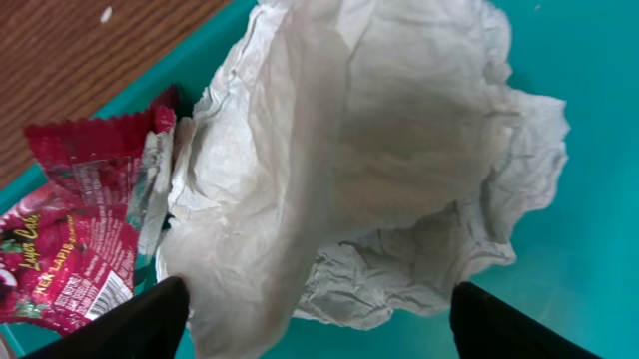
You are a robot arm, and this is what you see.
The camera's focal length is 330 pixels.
Prompt: Is 'go left' good advice for getting the gripper to the red snack wrapper at <72, 227>, judging by the camera view?
1. yes
2. no
Response: 1. yes

Prompt: If this photo were rotated 180 degrees, would the red snack wrapper at <72, 227> end up left of centre?
1. no
2. yes
Response: 1. no

